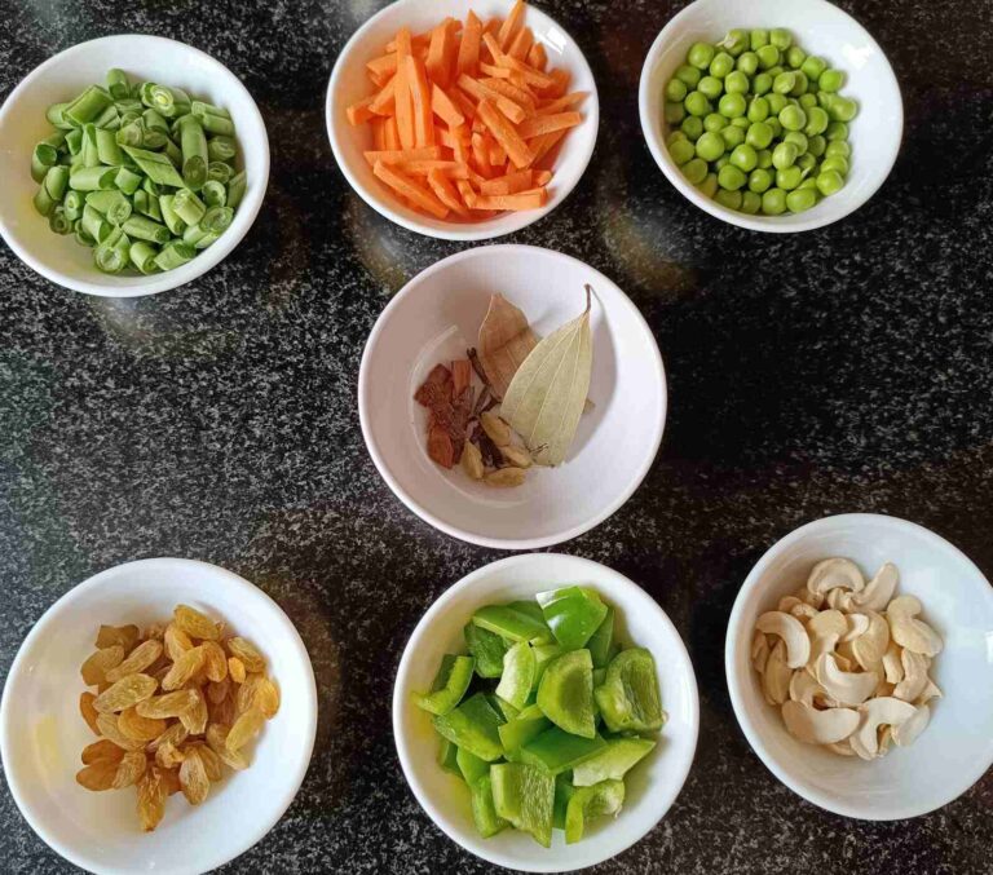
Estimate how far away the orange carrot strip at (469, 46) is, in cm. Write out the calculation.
Edges: (473, 11), (466, 73)
True span ≈ 2.3 cm
Apparent span = √((473 − 466)² + (73 − 11)²) = 62 px
Focal length ≈ 980 px
Distance = focal length × true span / apparent span = 980 × 2.3 / 62 = 36.4 cm
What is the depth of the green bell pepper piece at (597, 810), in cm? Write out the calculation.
Edges: (563, 827), (624, 785)
True span ≈ 2.5 cm
Apparent span = √((624 − 563)² + (827 − 785)²) = 74 px
Distance = focal length × true span / apparent span = 980 × 2.5 / 74 = 33.1 cm
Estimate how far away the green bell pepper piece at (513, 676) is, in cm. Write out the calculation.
Edges: (526, 642), (510, 706)
True span ≈ 2.2 cm
Apparent span = √((526 − 510)² + (706 − 642)²) = 66 px
Distance = focal length × true span / apparent span = 980 × 2.2 / 66 = 32.7 cm
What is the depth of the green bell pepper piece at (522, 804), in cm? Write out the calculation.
Edges: (536, 764), (537, 842)
True span ≈ 2.6 cm
Apparent span = √((537 − 536)² + (842 − 764)²) = 78 px
Distance = focal length × true span / apparent span = 980 × 2.6 / 78 = 32.7 cm
